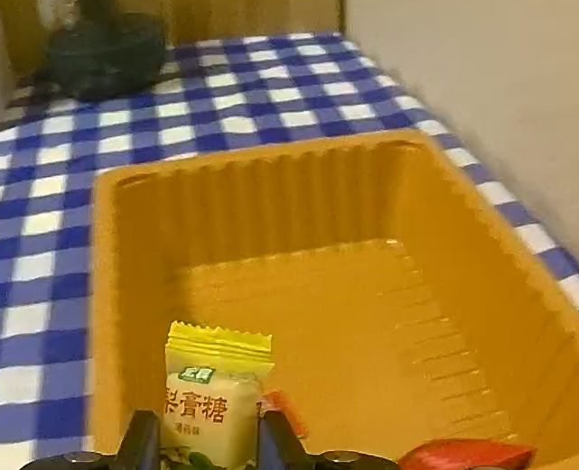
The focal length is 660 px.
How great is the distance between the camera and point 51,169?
1.807 feet

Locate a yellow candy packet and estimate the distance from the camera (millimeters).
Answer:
(215, 410), 139 millimeters

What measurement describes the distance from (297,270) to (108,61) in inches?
13.29

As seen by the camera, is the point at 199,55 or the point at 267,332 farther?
the point at 199,55

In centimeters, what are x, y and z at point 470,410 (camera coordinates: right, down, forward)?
(9.3, 8.8, 32.7)

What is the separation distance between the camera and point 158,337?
356mm

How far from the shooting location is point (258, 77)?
0.69 metres

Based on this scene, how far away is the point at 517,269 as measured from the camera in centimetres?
32.1

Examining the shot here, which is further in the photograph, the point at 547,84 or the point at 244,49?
the point at 244,49

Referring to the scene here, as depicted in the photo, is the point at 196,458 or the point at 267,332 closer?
the point at 196,458

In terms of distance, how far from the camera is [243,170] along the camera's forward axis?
1.364 ft

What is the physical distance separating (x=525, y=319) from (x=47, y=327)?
0.890 feet

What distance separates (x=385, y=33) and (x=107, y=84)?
0.968 feet

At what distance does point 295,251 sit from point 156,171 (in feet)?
0.34

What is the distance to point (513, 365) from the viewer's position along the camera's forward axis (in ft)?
1.04

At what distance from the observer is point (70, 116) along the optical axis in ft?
2.07

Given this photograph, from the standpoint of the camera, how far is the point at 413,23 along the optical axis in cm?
62.7

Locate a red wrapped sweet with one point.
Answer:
(468,459)

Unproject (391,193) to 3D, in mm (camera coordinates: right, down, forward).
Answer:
(67, -27, 440)
